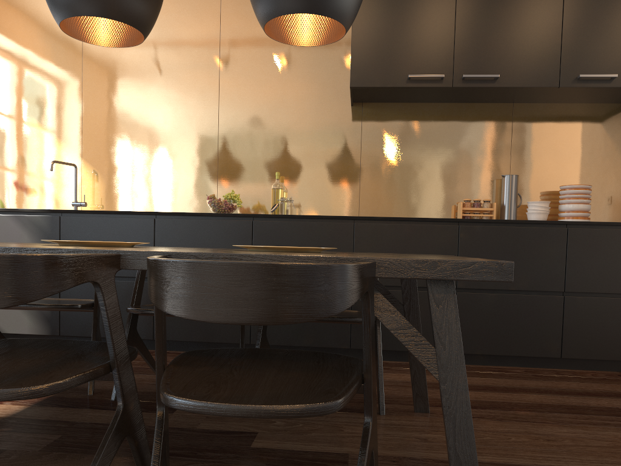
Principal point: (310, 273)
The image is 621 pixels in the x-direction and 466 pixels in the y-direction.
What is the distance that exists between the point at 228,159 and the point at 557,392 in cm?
271

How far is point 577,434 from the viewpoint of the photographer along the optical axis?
2082 mm

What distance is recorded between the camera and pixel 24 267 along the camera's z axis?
3.45ft

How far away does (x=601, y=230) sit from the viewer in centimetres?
315

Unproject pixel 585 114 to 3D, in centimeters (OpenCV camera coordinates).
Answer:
(194, -112, 379)

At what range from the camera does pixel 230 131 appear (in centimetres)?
403

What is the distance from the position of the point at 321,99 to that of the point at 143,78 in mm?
1364

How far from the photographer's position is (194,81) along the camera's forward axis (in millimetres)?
4033

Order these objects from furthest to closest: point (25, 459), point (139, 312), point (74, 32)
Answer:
point (139, 312)
point (74, 32)
point (25, 459)

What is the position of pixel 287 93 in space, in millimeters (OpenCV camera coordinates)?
(-168, -1335, 3973)

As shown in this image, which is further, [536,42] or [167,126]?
[167,126]

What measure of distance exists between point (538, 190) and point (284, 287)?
338cm

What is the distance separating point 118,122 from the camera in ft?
13.5

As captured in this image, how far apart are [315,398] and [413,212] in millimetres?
3012

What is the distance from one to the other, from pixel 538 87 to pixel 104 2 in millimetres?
2681

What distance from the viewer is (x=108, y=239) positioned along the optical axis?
342 centimetres

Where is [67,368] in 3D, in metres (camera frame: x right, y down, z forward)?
(-0.57, 0.22, 1.26)

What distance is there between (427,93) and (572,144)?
1117 mm

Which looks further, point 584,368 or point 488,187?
point 488,187

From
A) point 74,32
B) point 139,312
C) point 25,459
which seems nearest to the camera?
point 25,459

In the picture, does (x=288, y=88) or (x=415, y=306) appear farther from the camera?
(x=288, y=88)

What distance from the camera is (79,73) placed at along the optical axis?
411cm

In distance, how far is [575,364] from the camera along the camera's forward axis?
3.23m
